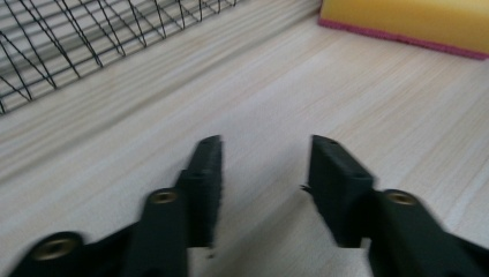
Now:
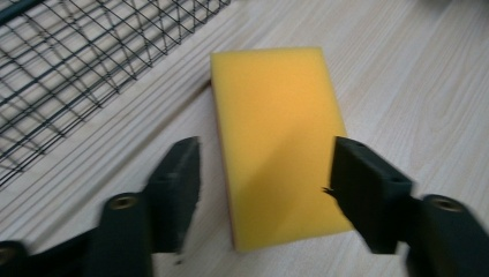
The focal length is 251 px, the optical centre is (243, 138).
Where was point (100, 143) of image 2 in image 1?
[272, 11]
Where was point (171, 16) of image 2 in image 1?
out of view
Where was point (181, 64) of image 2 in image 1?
out of view
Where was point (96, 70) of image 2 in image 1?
out of view
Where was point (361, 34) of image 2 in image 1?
out of view
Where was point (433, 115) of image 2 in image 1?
out of view
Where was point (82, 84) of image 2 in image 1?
out of view
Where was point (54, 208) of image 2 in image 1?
[236, 43]
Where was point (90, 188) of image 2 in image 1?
[264, 36]
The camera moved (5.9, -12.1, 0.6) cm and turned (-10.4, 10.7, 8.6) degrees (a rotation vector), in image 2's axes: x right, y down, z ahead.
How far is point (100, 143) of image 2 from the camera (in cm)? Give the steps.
Same point in image 1: (272, 11)
Lens distortion: small
With the camera's turn undone = (272, 11) rotated by (10.4, -10.7, -8.6) degrees = (200, -53)
Shift in y = -53 − 143 = -196 px
Pixels from centre = -53 − 138 = -191 px
Depth = (focal length × move down − pixels from centre × move ahead) / shift = (251 × (-12.1) − (-191) × 0.6) / (-196) = (-3037.1 − (-114.6)) / (-196) = -2922.5 / (-196) = 14.9 cm
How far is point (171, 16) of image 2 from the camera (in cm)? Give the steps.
Same point in image 1: out of view, so can't triangulate
Depth ≈ 18.1 cm
